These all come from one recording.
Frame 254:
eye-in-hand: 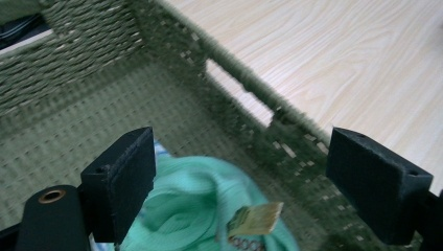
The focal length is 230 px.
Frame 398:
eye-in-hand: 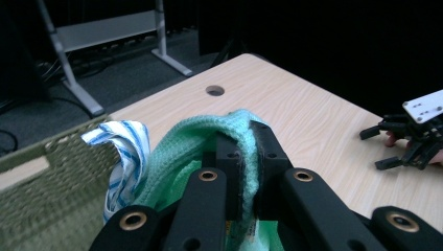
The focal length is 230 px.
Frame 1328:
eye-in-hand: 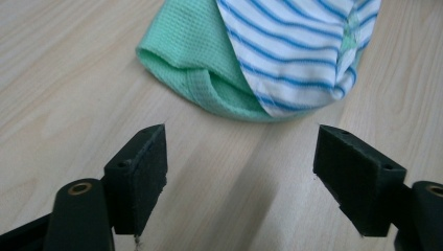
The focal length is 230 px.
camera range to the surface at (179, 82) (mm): 140
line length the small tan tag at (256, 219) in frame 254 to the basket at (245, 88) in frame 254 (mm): 93
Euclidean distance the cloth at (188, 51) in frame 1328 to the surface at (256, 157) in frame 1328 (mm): 75
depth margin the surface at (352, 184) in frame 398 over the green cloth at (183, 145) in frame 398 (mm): 309
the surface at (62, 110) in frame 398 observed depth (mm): 1447
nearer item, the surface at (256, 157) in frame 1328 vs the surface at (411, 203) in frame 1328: surface at (411, 203) in frame 1328
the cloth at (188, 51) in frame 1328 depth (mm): 137
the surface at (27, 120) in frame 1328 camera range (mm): 127
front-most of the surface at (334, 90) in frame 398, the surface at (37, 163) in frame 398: surface at (37, 163) in frame 398
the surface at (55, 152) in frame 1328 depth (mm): 123
